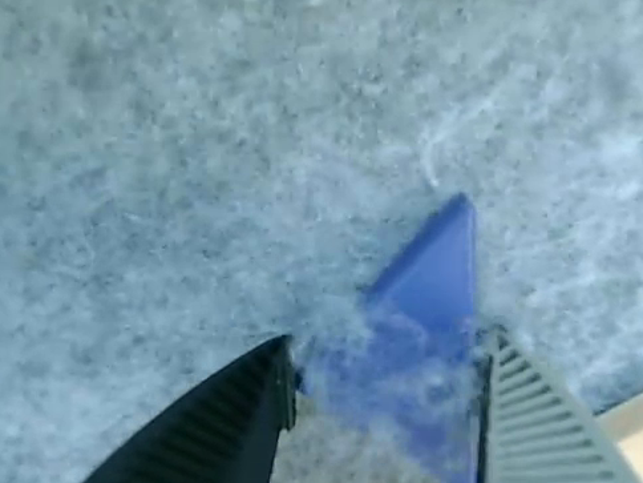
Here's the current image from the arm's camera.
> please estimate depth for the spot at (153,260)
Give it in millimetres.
106 millimetres.
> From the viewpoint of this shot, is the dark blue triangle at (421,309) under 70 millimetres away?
No.
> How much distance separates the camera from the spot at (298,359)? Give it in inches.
4.4 inches.
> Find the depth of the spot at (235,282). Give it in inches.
4.2 inches.
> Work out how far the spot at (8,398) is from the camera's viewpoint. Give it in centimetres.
12.2 centimetres.
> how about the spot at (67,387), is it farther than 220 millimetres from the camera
No.
